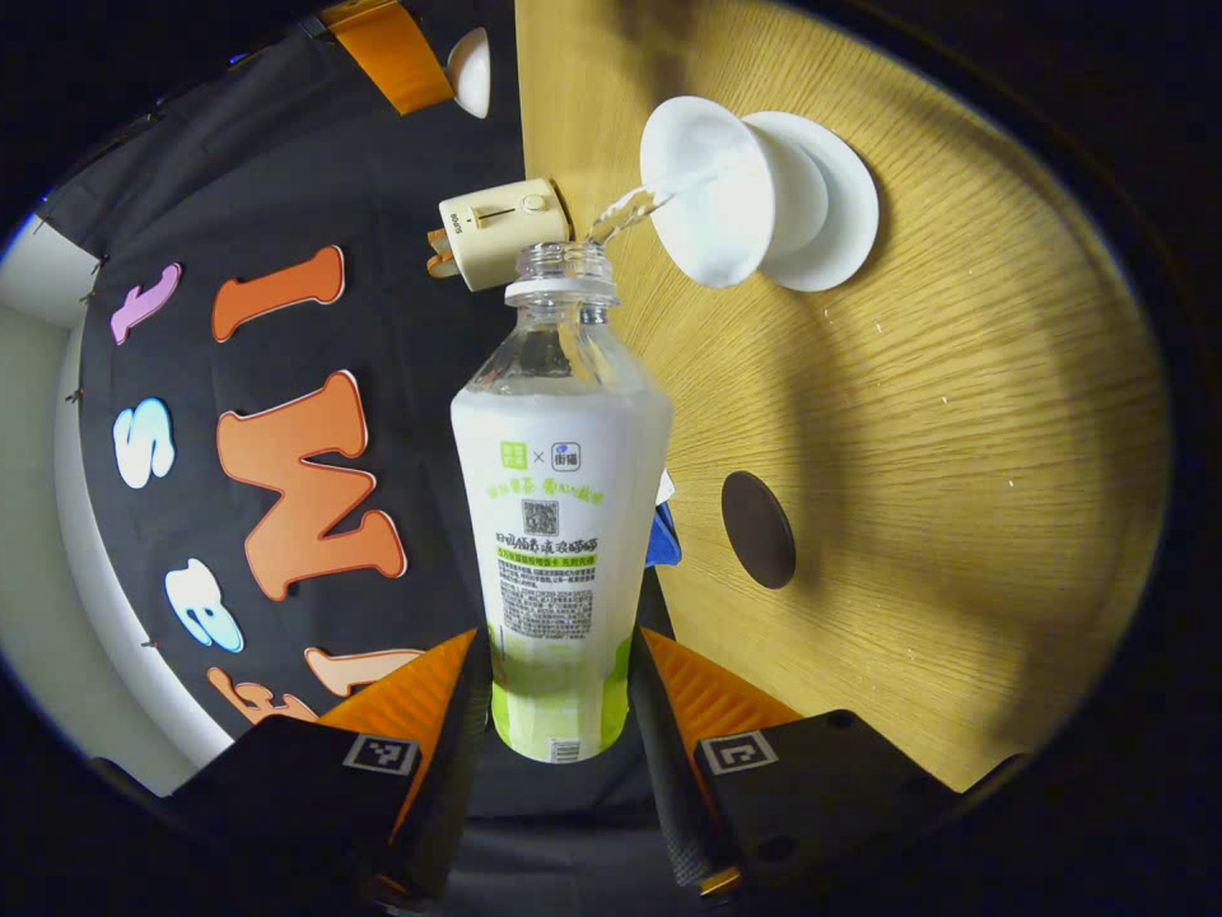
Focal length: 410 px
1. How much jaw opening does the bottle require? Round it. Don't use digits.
Two inches
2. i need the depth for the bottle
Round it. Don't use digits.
Three inches
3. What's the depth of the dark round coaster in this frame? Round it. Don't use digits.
Eleven inches
